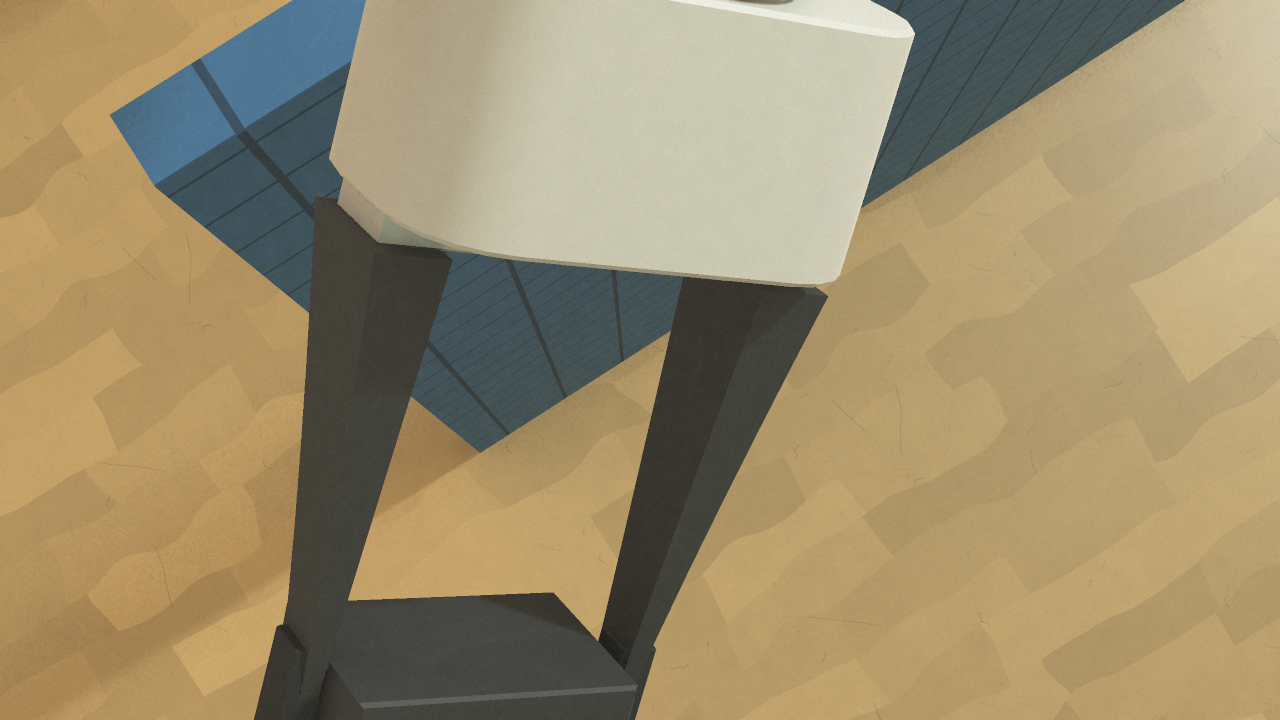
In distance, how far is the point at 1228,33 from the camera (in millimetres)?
1630

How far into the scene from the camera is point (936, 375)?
63.29 inches

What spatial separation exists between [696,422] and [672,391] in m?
0.011

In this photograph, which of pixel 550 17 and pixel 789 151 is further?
pixel 789 151

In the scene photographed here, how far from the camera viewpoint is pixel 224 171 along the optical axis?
56.1 cm

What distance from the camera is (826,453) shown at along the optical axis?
1.603 meters

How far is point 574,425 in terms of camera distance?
5.265ft

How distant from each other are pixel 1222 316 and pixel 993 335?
0.158m

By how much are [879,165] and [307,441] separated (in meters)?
1.016

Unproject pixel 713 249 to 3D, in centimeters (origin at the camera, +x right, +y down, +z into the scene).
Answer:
(1.3, -2.0, 42.9)

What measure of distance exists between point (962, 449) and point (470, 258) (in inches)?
31.04

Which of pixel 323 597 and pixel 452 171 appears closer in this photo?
pixel 452 171

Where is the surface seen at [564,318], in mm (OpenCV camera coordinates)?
(-39, -21, 1203)

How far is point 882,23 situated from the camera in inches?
17.11

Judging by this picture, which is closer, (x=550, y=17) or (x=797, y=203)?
(x=550, y=17)

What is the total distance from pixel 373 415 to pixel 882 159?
100.8 centimetres

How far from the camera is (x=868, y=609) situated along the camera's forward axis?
5.224 ft

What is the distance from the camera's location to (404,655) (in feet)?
1.532

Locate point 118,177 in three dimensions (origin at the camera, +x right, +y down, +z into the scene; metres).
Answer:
(-0.361, -0.126, 1.622)

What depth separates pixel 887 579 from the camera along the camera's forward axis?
159.4 centimetres

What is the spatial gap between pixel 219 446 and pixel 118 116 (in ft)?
3.555
